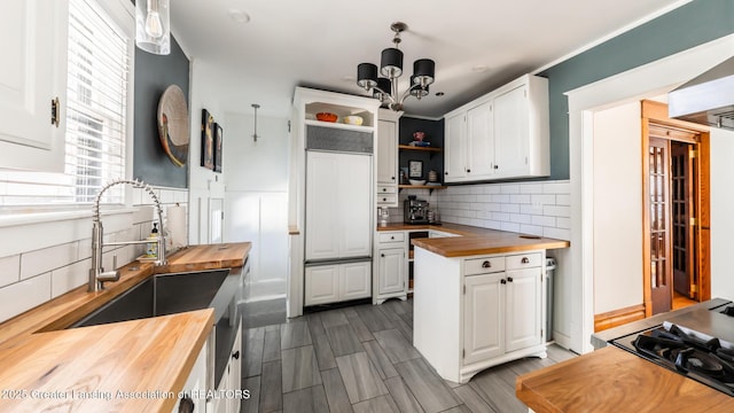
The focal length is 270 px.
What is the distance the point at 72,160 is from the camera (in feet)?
3.63

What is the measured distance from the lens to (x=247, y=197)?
3773 millimetres

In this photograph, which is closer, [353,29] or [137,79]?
[137,79]

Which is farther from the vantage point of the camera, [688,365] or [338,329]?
[338,329]

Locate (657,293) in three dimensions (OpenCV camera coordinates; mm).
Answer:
(2956, 880, 2719)

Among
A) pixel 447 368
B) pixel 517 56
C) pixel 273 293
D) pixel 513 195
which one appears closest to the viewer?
pixel 447 368

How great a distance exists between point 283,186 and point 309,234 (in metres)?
1.35

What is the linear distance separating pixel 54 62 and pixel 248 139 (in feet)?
10.6

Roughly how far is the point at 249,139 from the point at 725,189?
14.7 ft

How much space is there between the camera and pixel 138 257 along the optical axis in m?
1.50

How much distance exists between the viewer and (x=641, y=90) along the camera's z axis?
1797 millimetres

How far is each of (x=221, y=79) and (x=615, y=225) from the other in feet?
13.4

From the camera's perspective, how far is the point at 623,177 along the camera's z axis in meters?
2.41

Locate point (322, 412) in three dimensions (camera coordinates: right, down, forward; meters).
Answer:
(-0.26, 1.21, 1.57)

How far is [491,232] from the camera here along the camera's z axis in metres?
2.85

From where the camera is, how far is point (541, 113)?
241cm

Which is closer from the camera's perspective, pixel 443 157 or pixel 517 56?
pixel 517 56

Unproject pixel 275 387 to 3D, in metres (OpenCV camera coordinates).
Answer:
(-0.61, 1.20, 1.78)

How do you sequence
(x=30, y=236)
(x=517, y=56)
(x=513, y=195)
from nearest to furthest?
(x=30, y=236) → (x=517, y=56) → (x=513, y=195)

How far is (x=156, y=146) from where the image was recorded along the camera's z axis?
69.7 inches

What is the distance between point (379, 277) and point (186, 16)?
113 inches

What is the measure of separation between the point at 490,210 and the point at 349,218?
5.49 ft

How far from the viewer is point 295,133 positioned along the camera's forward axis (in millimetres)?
3252
